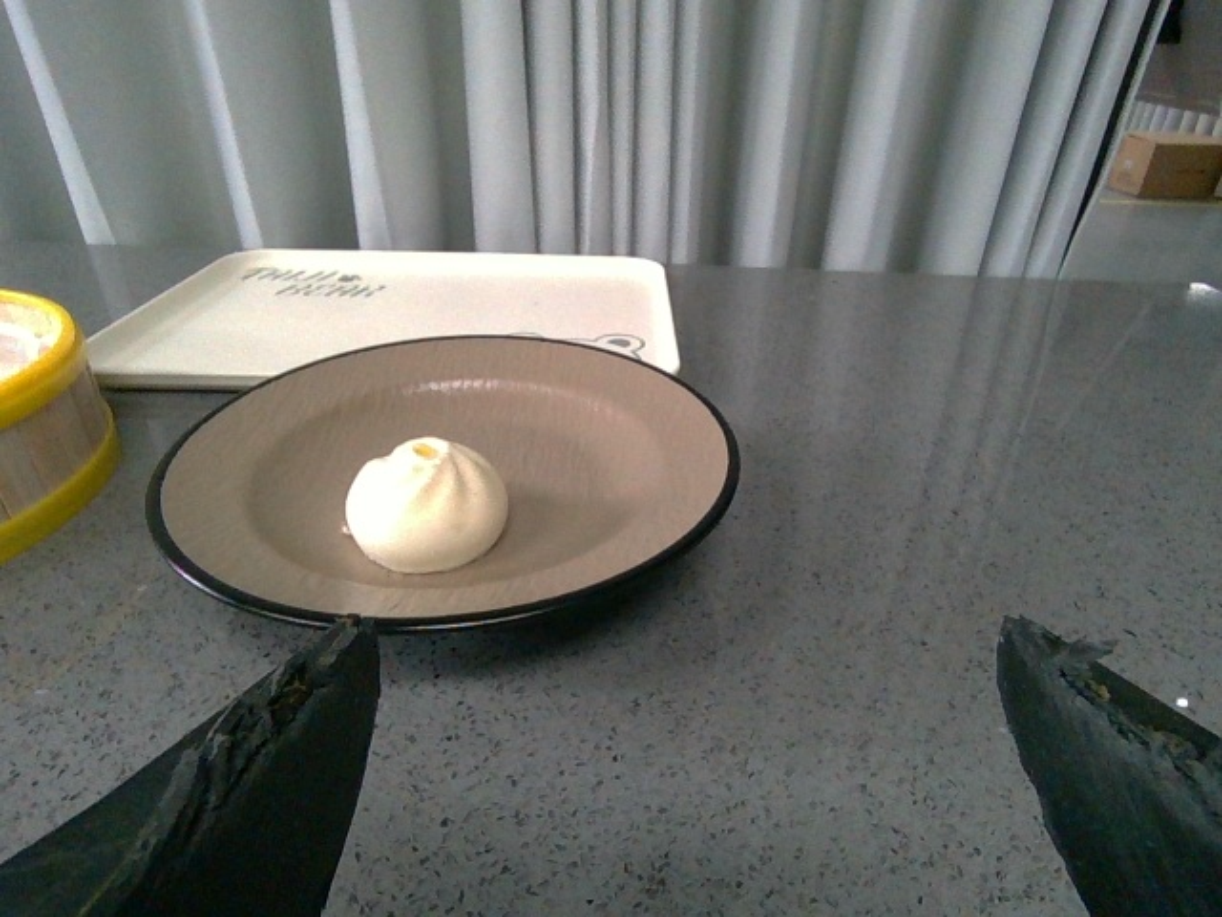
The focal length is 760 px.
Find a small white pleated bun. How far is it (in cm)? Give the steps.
Position in the image: (428, 509)
Edges: (358, 542), (498, 472)
Size in the image = sqrt((498 - 358)^2 + (542 - 472)^2) = 157 px
Physical size: about 5.6 cm
Distance from the camera = focal length * physical size / size in the image = 760 * 5.6 / 157 = 27.1 cm
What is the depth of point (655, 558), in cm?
24.1
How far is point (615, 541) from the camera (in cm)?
26.7
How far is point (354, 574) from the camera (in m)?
0.276
